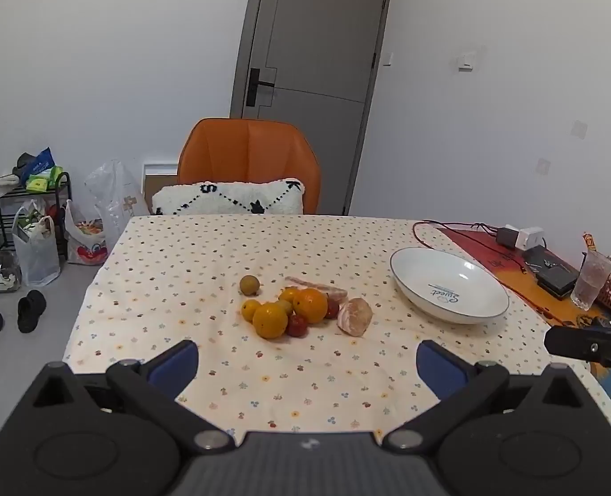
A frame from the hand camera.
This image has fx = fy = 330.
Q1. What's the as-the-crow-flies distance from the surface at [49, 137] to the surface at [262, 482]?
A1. ~224 cm

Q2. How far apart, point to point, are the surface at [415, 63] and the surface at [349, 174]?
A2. ~91 cm

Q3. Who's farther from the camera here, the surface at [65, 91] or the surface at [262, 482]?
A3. the surface at [65, 91]

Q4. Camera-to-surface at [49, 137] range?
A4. ~148 cm

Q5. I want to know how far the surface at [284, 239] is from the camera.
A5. ~61 cm

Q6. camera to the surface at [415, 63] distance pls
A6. ~157 cm

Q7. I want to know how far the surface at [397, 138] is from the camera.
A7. ~178 cm

